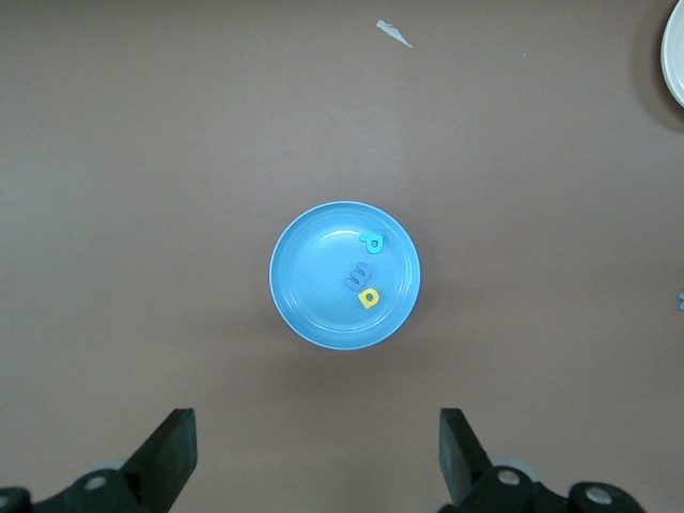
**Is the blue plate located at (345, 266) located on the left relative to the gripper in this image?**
No

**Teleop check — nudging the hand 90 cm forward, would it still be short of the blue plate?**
No

